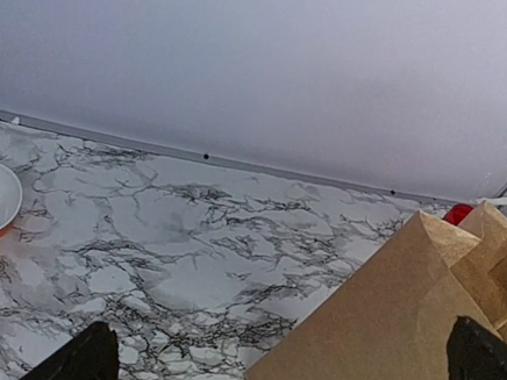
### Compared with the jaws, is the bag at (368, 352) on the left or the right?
right

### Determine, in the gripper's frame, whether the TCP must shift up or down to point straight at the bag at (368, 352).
down

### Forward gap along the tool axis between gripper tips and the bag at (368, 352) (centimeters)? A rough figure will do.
11 centimeters

